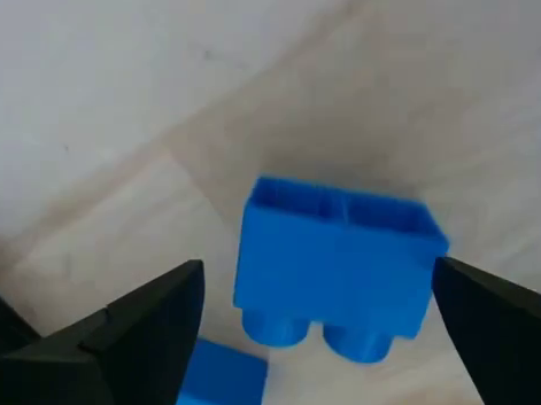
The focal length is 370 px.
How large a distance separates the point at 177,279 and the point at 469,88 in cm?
10.9

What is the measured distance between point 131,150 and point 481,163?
134mm

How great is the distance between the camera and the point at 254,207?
11.0 centimetres

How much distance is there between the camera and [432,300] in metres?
0.158

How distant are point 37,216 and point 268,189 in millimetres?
119

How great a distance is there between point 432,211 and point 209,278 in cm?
10.2

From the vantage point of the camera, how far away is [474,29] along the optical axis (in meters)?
0.114

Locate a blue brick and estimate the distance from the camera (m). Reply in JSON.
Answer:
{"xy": [337, 265], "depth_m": 0.112}

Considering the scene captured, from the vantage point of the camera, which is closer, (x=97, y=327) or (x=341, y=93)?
(x=97, y=327)

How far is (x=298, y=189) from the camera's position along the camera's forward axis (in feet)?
0.415

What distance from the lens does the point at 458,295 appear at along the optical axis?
9.0 cm

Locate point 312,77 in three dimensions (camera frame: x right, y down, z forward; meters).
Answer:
(0.015, -0.043, 0.128)

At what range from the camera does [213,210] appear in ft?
0.519

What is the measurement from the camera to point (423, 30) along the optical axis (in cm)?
11.6

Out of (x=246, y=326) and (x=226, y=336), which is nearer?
(x=246, y=326)

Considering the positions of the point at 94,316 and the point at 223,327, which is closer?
the point at 94,316

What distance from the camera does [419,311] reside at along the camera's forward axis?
0.373ft

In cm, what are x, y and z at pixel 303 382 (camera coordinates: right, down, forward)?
(1.8, 9.5, 19.4)
